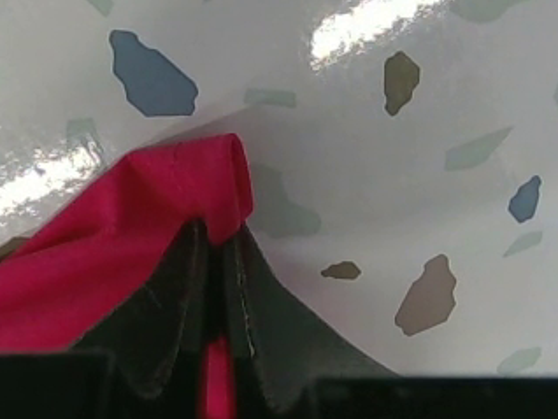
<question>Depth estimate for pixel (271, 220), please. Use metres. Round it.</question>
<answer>0.15 meters.</answer>
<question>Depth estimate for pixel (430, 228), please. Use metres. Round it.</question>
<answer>0.16 meters.</answer>
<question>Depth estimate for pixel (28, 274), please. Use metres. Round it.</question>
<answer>0.15 meters.</answer>
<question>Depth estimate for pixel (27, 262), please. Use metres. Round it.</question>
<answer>0.15 meters.</answer>
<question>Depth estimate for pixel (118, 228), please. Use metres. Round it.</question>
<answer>0.14 meters.</answer>
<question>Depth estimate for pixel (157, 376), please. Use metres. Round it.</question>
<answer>0.07 meters.</answer>
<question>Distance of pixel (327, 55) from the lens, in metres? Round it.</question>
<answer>0.13 meters.</answer>
